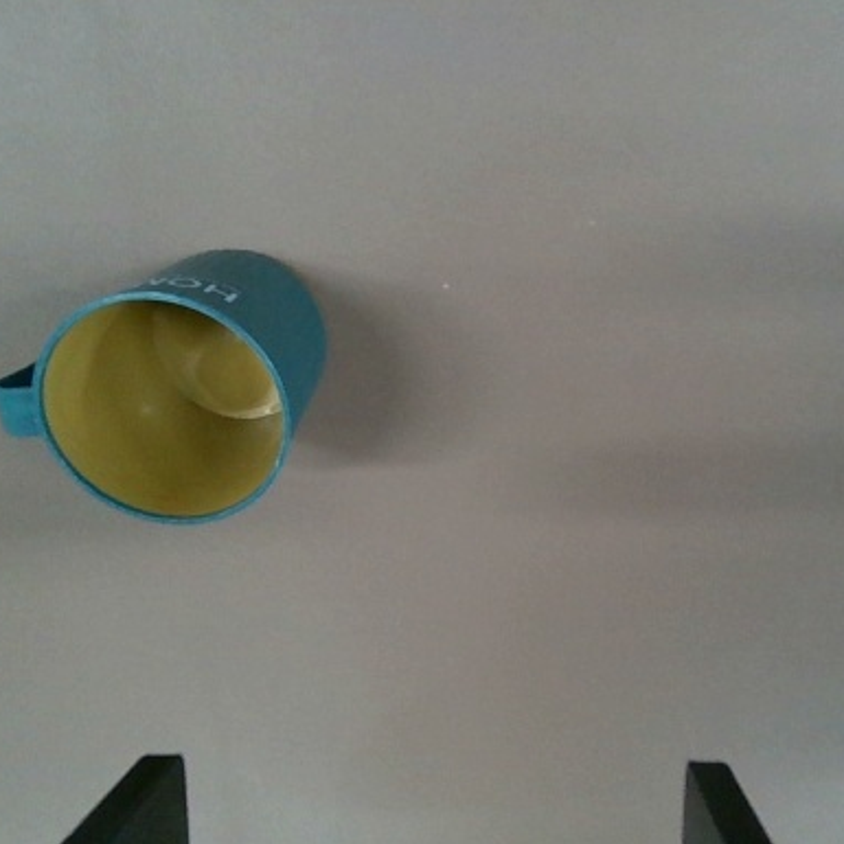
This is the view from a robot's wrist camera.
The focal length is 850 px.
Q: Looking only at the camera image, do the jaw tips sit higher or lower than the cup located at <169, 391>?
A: lower
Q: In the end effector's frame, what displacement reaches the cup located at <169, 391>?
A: left by 0.129 m, up by 0.070 m, forward by 0.212 m
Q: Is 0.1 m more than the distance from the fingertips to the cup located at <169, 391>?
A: no
